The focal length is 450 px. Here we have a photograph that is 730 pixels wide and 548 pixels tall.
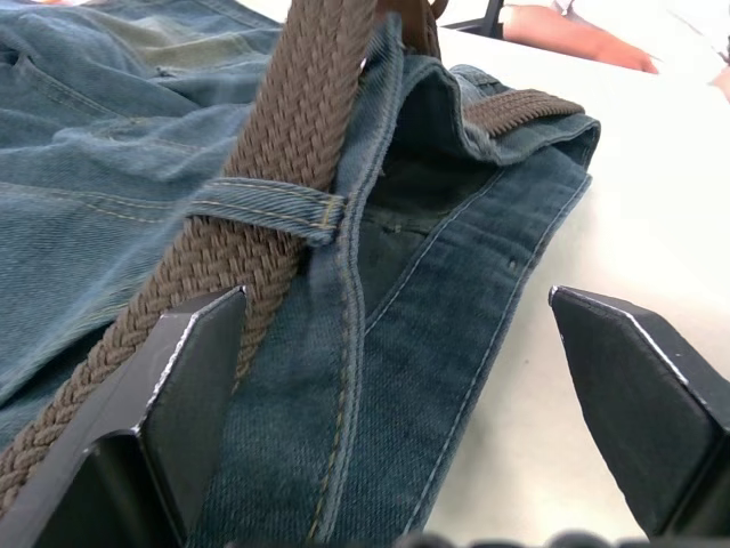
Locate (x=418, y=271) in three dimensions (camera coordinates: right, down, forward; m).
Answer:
(0.019, 0.000, 0.154)

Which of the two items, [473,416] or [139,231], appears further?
[139,231]

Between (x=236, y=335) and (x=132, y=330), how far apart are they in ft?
0.09

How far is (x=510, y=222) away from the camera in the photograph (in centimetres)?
18.6

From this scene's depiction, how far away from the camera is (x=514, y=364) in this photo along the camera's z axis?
0.14m

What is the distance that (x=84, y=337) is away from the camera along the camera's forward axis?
0.373 feet

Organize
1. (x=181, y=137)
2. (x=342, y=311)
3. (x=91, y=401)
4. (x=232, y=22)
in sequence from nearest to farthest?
1. (x=91, y=401)
2. (x=342, y=311)
3. (x=181, y=137)
4. (x=232, y=22)

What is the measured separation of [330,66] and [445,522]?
0.12 metres

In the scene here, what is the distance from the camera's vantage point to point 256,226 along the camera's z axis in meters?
0.12

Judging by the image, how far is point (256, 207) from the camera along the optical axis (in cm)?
11.9

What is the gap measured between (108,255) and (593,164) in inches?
10.46

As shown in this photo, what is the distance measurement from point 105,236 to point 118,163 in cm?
4.3

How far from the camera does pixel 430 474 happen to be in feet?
0.35

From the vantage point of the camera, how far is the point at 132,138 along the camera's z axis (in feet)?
0.68

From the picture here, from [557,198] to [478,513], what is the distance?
0.499 feet

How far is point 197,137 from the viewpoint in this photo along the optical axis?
206 mm

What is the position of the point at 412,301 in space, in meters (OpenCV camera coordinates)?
(0.016, 0.010, 0.145)

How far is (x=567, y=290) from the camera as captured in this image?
96mm

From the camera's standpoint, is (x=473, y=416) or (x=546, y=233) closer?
(x=473, y=416)

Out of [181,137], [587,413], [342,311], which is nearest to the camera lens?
[587,413]

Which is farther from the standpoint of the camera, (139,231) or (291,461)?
(139,231)

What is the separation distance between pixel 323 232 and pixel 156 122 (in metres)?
0.16

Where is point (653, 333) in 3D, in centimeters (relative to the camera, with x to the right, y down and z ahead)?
(4.7, 1.0, 7.1)
